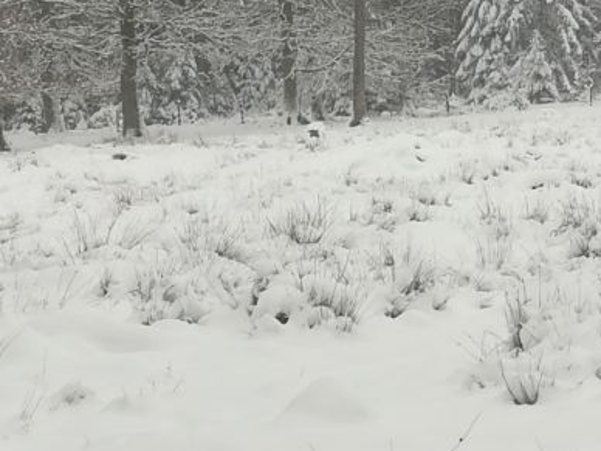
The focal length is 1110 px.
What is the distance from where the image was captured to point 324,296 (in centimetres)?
519

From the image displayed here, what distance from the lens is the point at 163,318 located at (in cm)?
519

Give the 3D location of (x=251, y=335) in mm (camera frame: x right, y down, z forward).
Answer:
(-179, 476, 4888)

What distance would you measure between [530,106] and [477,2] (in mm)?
3171

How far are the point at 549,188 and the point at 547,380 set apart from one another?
5457 millimetres

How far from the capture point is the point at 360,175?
35.7 feet

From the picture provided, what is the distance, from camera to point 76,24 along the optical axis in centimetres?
2237

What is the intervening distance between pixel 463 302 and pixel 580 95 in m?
24.4

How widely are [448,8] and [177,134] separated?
10.8 meters

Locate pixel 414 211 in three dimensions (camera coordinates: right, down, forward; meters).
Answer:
(0.86, -0.10, 7.87)

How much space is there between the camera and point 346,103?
28.9 metres

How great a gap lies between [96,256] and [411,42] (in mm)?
20434

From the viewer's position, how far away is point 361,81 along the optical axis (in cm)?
2311

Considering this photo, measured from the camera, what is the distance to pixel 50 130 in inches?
1242

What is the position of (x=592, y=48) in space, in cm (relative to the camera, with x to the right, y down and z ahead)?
(783, -466, 2845)

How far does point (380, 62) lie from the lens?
83.2 feet

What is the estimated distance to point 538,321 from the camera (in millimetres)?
4549
